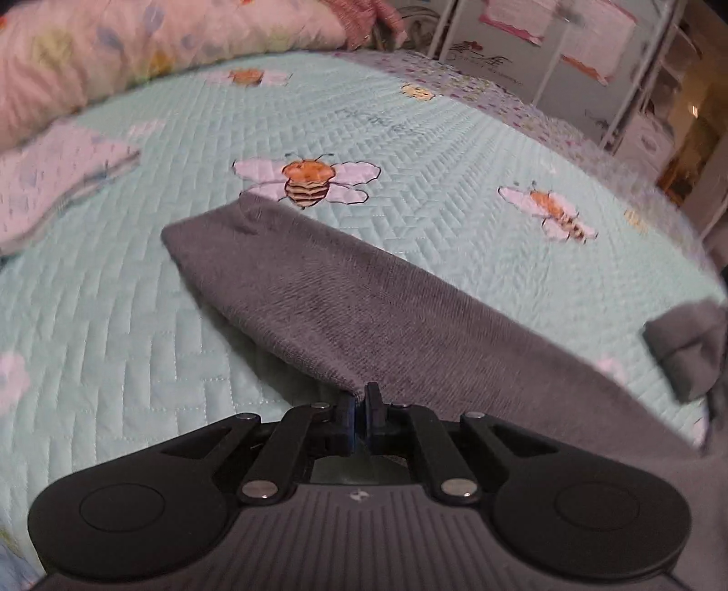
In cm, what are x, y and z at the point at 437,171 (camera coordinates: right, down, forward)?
(9.5, -16.5, 37.5)

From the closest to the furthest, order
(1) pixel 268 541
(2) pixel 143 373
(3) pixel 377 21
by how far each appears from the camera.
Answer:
(1) pixel 268 541
(2) pixel 143 373
(3) pixel 377 21

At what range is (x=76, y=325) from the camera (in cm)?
15.4

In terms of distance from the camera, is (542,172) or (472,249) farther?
(542,172)

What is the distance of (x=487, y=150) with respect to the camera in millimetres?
485

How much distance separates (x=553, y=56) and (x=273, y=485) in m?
2.426

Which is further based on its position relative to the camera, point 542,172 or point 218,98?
point 542,172

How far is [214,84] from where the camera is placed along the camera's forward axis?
44.5cm

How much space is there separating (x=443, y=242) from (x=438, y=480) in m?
0.245

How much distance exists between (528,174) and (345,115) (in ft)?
1.001

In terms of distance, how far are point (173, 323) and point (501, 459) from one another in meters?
0.178

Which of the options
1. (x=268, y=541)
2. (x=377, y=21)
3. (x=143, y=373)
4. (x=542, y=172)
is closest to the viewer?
(x=268, y=541)

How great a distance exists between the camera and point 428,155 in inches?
15.69

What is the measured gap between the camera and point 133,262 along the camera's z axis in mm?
194

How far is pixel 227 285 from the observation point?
7.37 inches

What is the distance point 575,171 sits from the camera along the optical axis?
0.608 metres

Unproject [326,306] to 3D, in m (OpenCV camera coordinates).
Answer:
(-0.017, -0.001, 0.186)

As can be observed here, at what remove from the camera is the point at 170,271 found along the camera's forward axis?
19.8 centimetres

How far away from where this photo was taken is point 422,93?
25.41 inches

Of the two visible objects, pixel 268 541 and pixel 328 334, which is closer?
pixel 268 541

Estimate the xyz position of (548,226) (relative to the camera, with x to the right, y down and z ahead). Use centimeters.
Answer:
(23.7, -10.2, 36.5)

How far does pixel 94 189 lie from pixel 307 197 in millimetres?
206

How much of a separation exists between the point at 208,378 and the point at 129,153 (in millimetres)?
250
